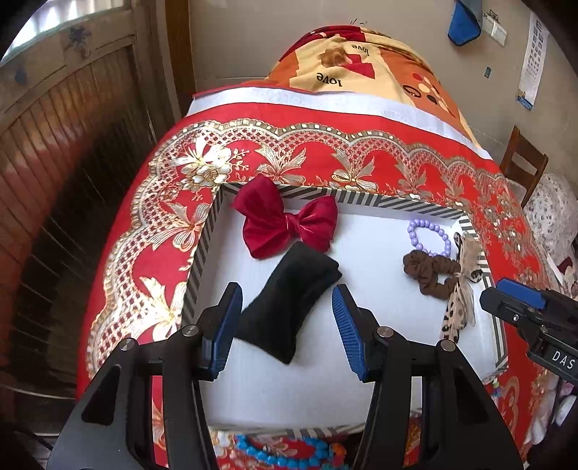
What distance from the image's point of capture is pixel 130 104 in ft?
1.111

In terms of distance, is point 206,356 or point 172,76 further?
point 172,76

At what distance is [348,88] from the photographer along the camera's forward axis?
34.0 cm

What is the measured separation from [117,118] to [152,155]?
17.8 cm

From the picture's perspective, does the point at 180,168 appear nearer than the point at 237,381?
No

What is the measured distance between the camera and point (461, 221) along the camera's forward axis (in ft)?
0.806

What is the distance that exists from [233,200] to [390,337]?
0.619 feet

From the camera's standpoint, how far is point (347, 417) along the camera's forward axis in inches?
5.46

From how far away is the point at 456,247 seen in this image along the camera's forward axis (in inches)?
9.64

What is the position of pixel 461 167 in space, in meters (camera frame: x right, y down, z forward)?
(0.357, -0.142, 0.334)

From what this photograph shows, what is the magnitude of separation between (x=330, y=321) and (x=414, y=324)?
0.092m

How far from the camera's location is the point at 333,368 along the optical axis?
6.47 inches

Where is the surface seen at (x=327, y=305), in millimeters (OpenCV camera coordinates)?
(38, 63, 197)

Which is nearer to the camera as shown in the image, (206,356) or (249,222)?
(206,356)

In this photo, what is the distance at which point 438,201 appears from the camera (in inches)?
11.77

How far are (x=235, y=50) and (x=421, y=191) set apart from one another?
62.0cm

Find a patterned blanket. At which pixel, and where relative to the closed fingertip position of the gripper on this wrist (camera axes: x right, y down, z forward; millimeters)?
(361, 69), offset (158, -384, 219)

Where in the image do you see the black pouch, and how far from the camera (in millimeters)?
(289, 300), 165 millimeters

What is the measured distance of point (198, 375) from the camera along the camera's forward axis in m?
0.063
